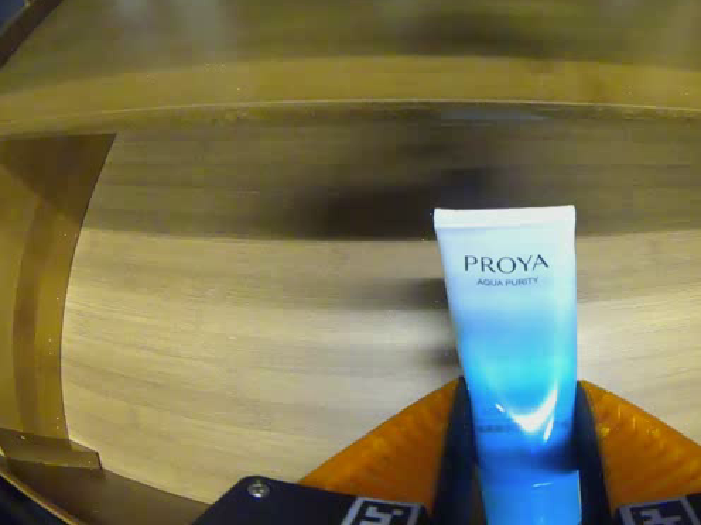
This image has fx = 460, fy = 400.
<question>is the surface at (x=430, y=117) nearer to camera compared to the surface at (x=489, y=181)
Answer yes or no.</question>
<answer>Yes</answer>
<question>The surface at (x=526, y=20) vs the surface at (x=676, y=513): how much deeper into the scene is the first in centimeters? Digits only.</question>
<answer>10.0</answer>
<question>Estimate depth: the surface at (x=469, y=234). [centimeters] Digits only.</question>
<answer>11.3</answer>
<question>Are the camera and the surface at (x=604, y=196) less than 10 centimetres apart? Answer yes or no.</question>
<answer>No</answer>
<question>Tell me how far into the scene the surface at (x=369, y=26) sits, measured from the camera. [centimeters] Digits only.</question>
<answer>16.1</answer>
